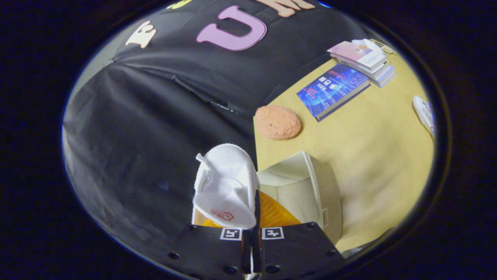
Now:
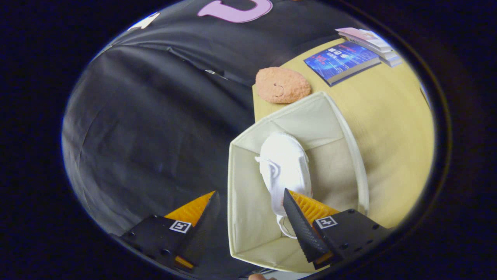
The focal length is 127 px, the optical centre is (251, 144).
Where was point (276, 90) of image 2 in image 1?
[272, 130]
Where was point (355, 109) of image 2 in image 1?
[338, 143]
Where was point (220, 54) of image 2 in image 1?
[222, 87]
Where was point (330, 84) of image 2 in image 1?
[318, 119]
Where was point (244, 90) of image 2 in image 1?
[246, 122]
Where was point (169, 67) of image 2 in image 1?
[177, 99]
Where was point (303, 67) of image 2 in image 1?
[296, 101]
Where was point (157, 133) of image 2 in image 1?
[173, 163]
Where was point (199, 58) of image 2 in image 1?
[204, 91]
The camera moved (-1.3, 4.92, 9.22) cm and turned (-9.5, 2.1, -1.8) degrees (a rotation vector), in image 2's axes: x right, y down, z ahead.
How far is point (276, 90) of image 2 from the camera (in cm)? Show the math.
Match in image 1: (272, 130)
Lens distortion: too large to triangulate
Estimated depth ≈ 32.6 cm
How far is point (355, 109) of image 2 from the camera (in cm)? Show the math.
Match in image 1: (338, 143)
Lens distortion: too large to triangulate
Estimated depth ≈ 22.3 cm
